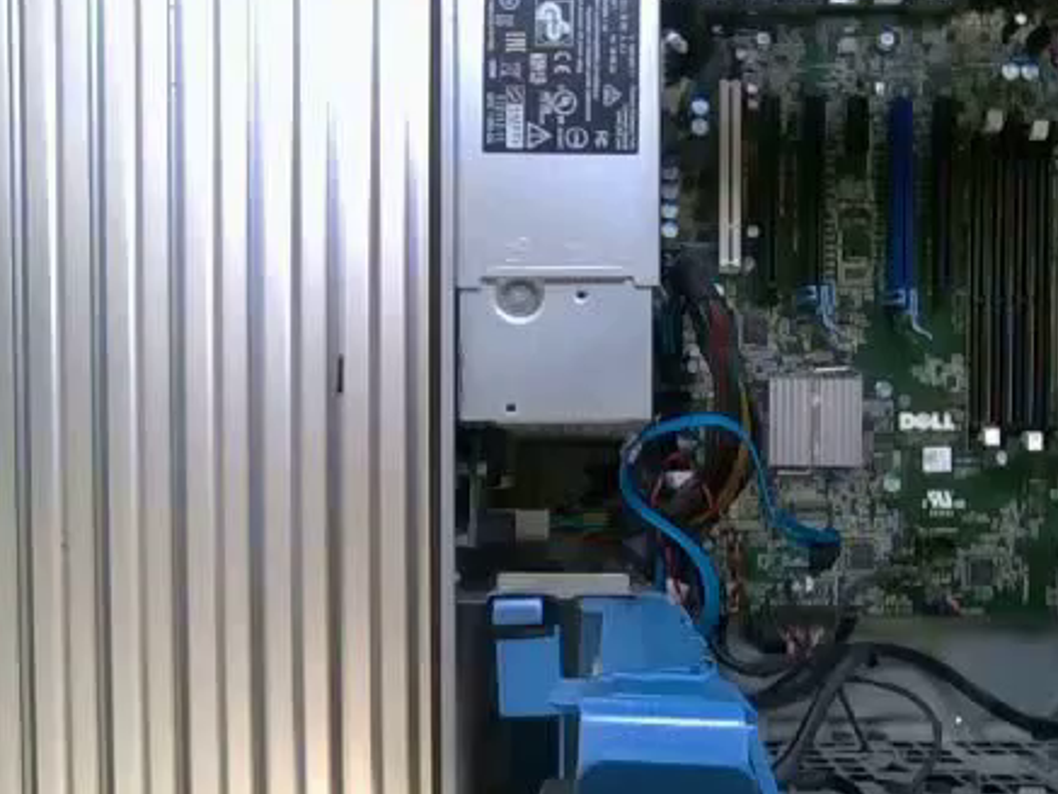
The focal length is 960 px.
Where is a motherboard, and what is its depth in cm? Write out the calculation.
Pixel: (1035, 340)
Edge pixels: (994, 13), (999, 613)
Size in the image = sqrt((999 - 994)**2 + (613 - 13)**2) = 600 px
Physical size ~ 28.1 cm
Distance = focal length * physical size / size in the image = 960 * 28.1 / 600 = 45.0 cm
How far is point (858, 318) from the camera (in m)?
0.45
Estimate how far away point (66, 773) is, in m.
0.47
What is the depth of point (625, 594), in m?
0.32
